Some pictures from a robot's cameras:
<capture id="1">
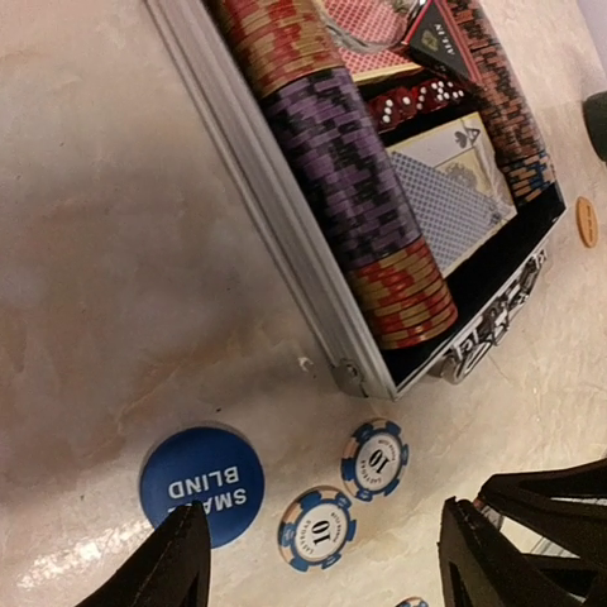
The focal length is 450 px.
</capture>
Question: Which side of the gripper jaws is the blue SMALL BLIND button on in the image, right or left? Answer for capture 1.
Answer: left

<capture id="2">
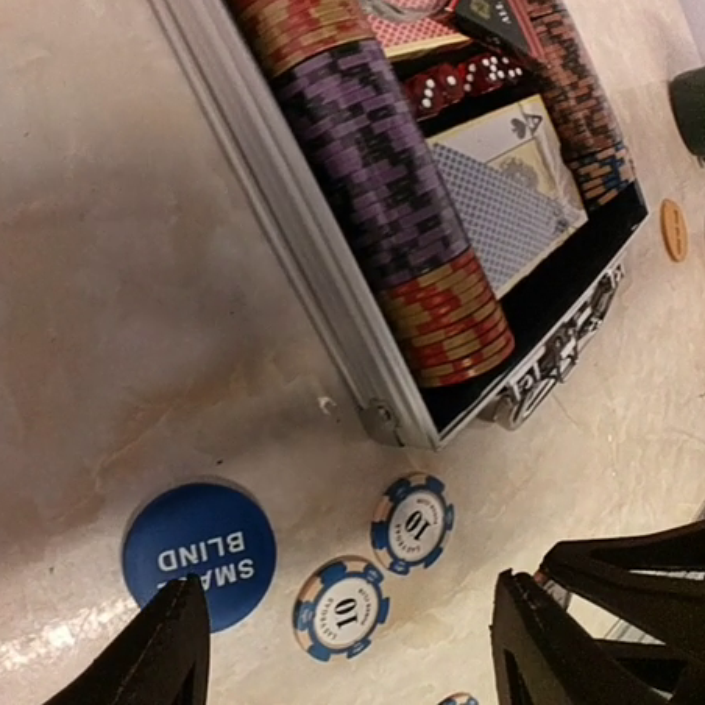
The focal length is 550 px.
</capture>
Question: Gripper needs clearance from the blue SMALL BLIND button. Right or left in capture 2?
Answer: right

